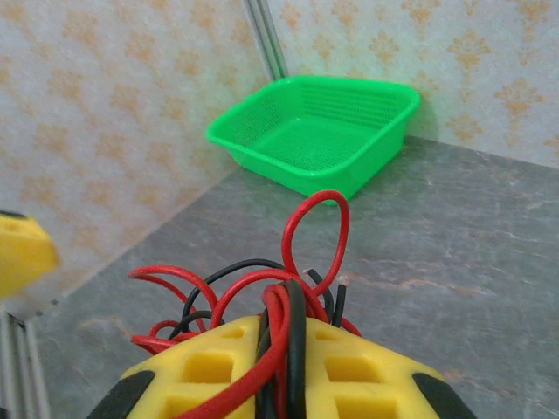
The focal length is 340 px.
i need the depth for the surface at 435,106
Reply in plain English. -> The z-distance from the camera to the surface at 435,106 is 56.3 centimeters.
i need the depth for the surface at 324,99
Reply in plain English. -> The z-distance from the camera to the surface at 324,99 is 72.6 centimeters.
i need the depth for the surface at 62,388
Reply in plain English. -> The z-distance from the camera to the surface at 62,388 is 46.0 centimeters.
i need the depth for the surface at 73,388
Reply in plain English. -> The z-distance from the camera to the surface at 73,388 is 45.5 centimeters.
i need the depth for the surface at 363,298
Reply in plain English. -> The z-distance from the camera to the surface at 363,298 is 42.1 centimeters.
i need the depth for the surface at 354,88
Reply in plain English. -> The z-distance from the camera to the surface at 354,88 is 65.1 centimeters.
